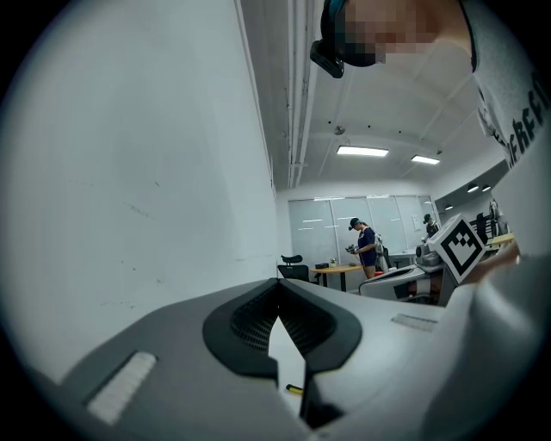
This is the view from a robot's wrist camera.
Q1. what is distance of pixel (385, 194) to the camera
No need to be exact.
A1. Approximately 296 centimeters.

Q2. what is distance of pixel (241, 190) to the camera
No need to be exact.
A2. Approximately 50 centimeters.

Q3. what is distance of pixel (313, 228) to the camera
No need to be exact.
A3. Approximately 290 centimeters.

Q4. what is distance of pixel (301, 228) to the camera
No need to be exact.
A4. Approximately 291 centimeters.

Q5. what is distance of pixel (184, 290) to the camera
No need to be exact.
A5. Approximately 16 centimeters.

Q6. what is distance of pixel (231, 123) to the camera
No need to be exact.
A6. Approximately 39 centimeters.

